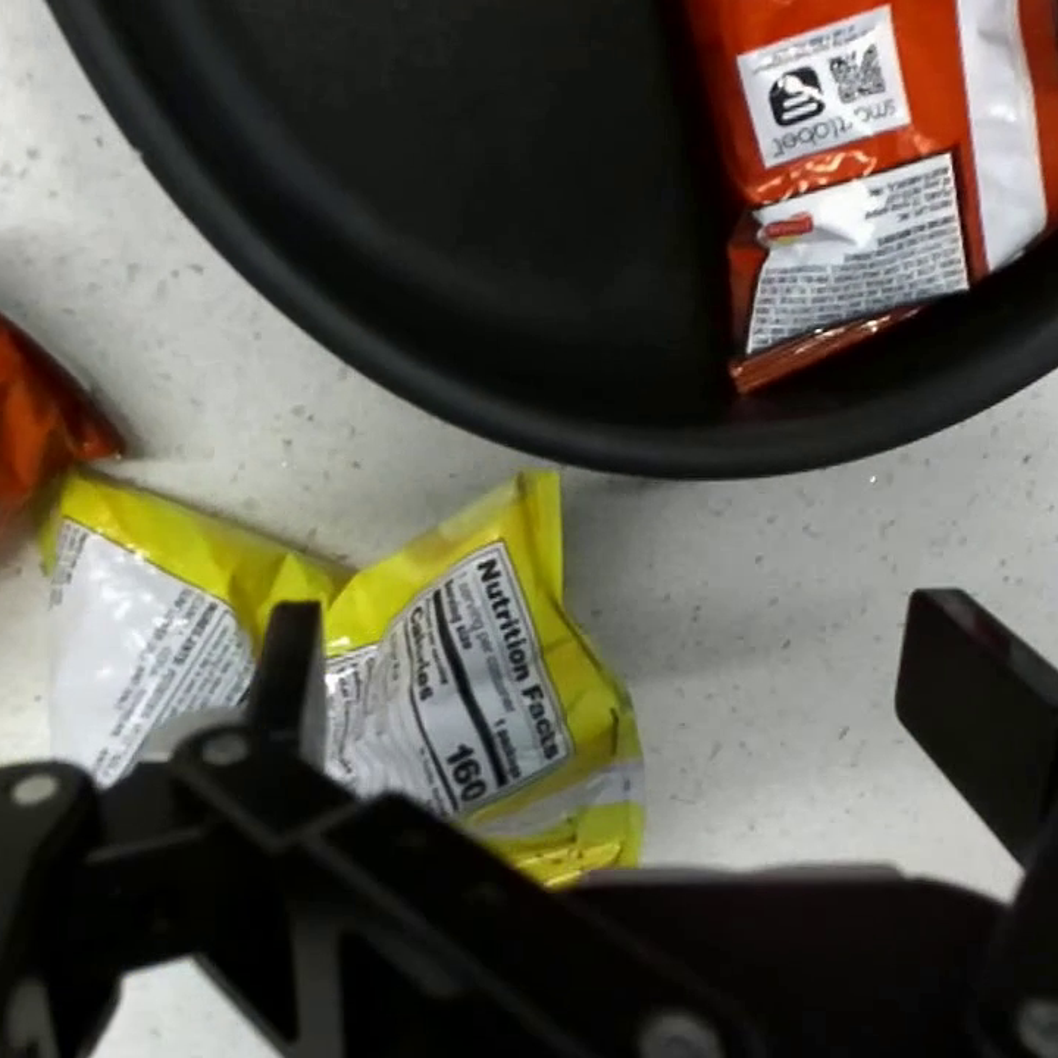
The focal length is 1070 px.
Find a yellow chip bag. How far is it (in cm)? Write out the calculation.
Location: (478, 717)
Edges: (54, 682), (614, 677)
Size in the image = √((614 - 54)² + (682 - 677)²) = 560 px
Physical size ≈ 11.7 cm
Distance from the camera = focal length · physical size / size in the image = 1070 · 11.7 / 560 = 22.4 cm
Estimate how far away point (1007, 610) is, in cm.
33.4
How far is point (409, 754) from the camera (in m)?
0.210
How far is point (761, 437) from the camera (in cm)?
21.9
